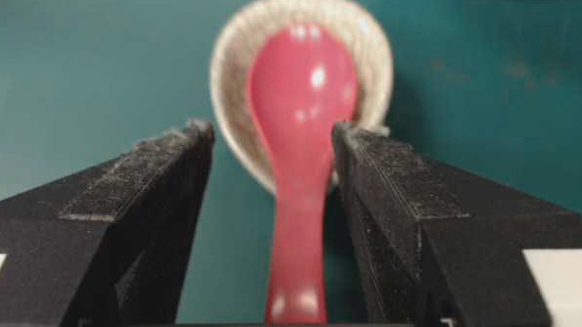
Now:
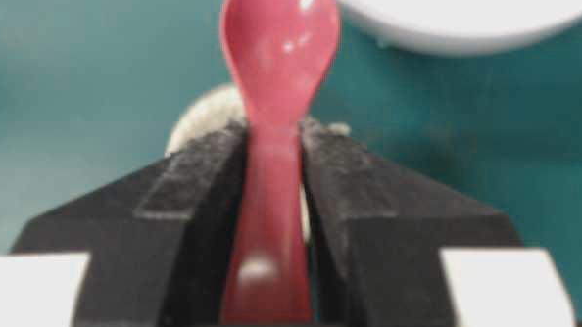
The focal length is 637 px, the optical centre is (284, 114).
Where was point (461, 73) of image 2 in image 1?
[537, 19]
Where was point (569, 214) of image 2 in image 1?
out of view
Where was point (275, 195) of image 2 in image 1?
moved
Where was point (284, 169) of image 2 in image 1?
moved
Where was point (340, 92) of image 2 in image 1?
[405, 28]
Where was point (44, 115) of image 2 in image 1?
[82, 30]
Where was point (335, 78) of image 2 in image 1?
[400, 15]
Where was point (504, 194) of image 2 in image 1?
out of view
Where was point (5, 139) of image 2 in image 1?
[37, 50]
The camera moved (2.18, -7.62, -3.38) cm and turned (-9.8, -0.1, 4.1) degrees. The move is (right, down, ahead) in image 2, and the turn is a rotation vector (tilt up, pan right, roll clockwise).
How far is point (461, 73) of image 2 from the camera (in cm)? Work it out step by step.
In image 1: (537, 19)
Lens distortion: small
Without the rotation = (537, 19) rotated by (9.8, 0.1, -4.1) degrees = (538, -116)
Shift in y = -116 - 73 = -189 px
Pixels from centre = -116 - 114 = -230 px
Depth = (focal length · move down - pixels from centre · move ahead) / shift = (637 · (-7.62) - (-230) · (-3.38)) / (-189) = (-4853.94 - 777.4) / (-189) = -5631.34 / (-189) = 29.8 cm
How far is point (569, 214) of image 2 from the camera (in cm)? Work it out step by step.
In image 1: out of view, so can't triangulate
Depth ≈ 26.2 cm
